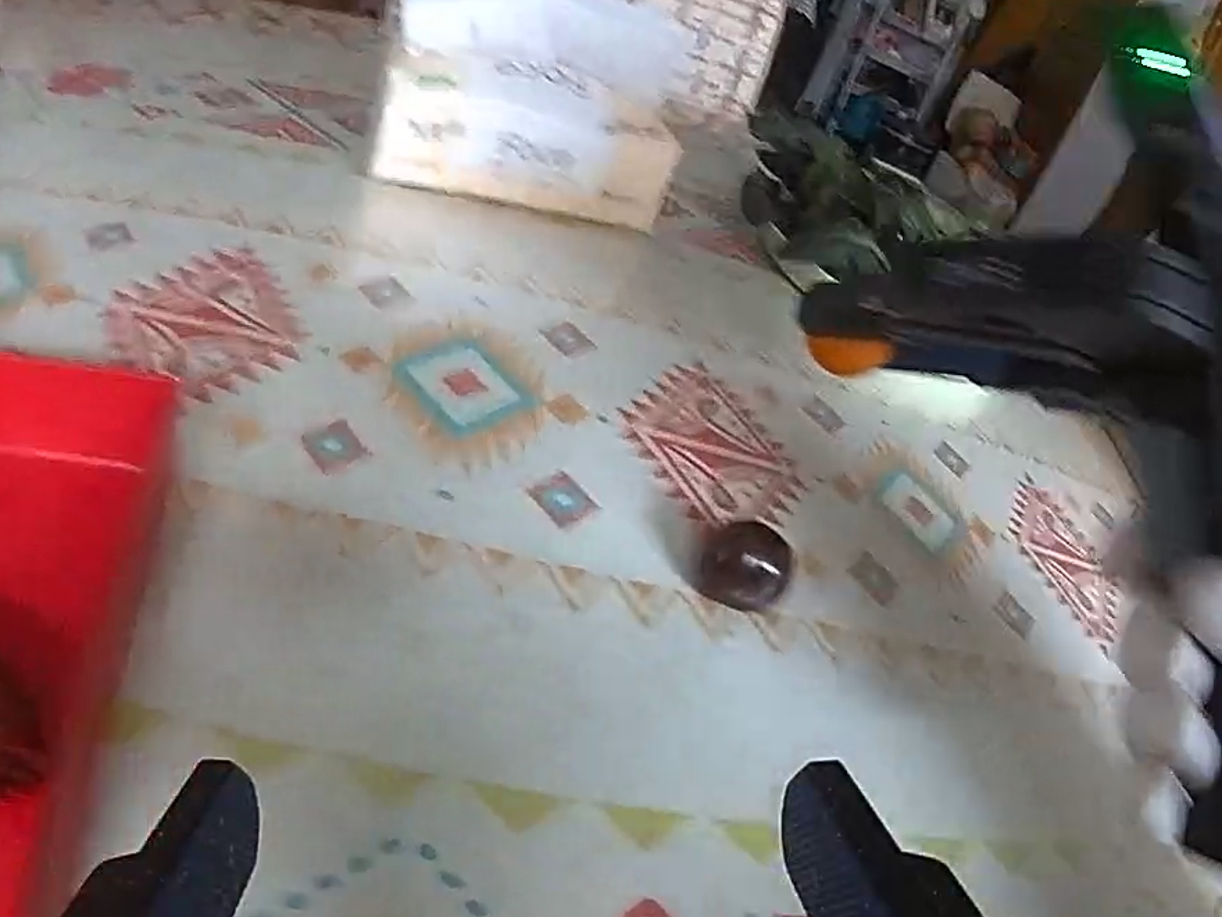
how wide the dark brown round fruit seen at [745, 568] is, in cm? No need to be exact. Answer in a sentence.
To fit around the dark brown round fruit seen at [745, 568], the fingers should spread 3 cm.
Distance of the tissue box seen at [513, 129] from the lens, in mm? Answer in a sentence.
Seen from the camera, the tissue box seen at [513, 129] lies at a depth of 348 mm.
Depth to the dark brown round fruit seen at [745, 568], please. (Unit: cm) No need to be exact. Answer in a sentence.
The distance from the camera to the dark brown round fruit seen at [745, 568] is 23 cm.
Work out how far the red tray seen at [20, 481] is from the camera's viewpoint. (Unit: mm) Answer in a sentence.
In camera coordinates, the red tray seen at [20, 481] has a depth of 201 mm.
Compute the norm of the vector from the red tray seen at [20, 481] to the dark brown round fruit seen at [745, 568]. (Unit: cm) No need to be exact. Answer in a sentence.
The red tray seen at [20, 481] and the dark brown round fruit seen at [745, 568] are 20 cm apart.
